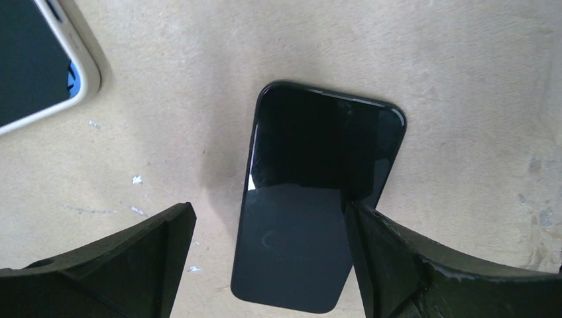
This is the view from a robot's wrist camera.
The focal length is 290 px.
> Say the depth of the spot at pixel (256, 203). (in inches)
Somewhere near 6.2 in.
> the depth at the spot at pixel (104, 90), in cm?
About 14.2 cm.
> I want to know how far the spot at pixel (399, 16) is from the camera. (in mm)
Depth: 122 mm.
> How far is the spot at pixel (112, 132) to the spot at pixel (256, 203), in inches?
Around 3.4 in.
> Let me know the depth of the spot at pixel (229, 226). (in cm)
Around 17.3 cm.
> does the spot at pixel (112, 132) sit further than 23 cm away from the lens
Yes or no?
No
